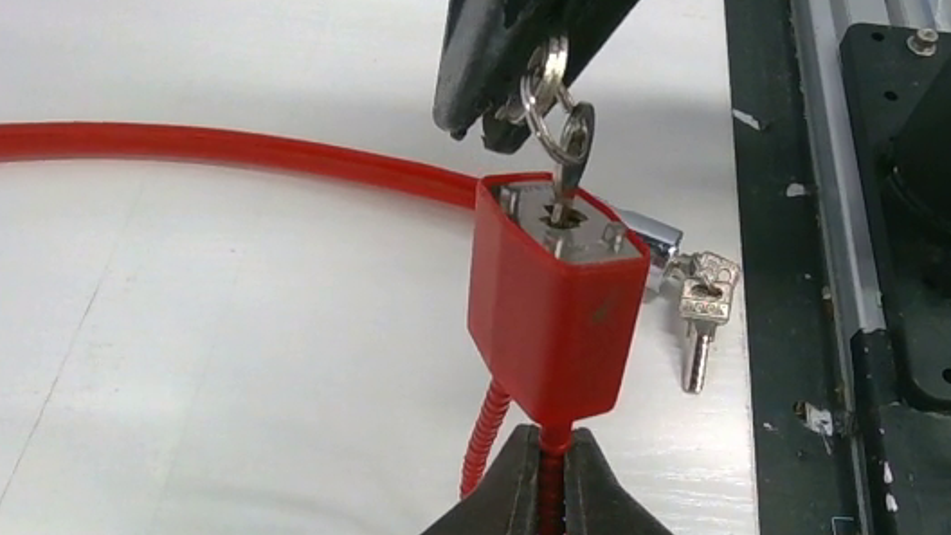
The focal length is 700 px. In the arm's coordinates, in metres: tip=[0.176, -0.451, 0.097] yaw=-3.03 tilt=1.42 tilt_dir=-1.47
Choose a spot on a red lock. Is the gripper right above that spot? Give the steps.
Red lock: pixel (550, 310)
Going straight down, the gripper lands at: (551, 441)
Offset right in the image ~ -0.003 m
Offset up in the image ~ -0.003 m
Image right, in the arm's axes = (cos(yaw), sin(yaw)) = (cos(-3.03), sin(-3.03)) = (-0.994, -0.111)
Image up, in the arm's axes = (-sin(yaw), cos(yaw)) = (0.111, -0.994)
Move = offset right * image right + offset up * image up = -0.003 * (-0.994, -0.111) + (-0.003) * (0.111, -0.994) = (0.003, 0.003) m
Goal = tip + move = (0.176, -0.451) + (0.003, 0.003) = (0.179, -0.448) m
Length of the move = sqrt(0.003**2 + 0.003**2) = 0.004 m
Lined up (within 0.02 m)? 0.004 < 0.02, so yes
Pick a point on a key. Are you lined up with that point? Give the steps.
Key: pixel (568, 152)
Going straight down, the gripper lands at: (551, 441)
Offset right in the image ~ -0.001 m
Offset up in the image ~ 0.020 m
Image right, in the arm's axes = (cos(yaw), sin(yaw)) = (cos(-3.03), sin(-3.03)) = (-0.994, -0.111)
Image up, in the arm's axes = (-sin(yaw), cos(yaw)) = (0.111, -0.994)
Move = offset right * image right + offset up * image up = -0.001 * (-0.994, -0.111) + 0.020 * (0.111, -0.994) = (0.003, -0.020) m
Goal = tip + move = (0.176, -0.451) + (0.003, -0.020) = (0.179, -0.471) m
Length of the move = sqrt(0.003**2 + (-0.020)**2) = 0.02022 m
Lined up (within 0.02 m)? 0.02022 >= 0.02, so no
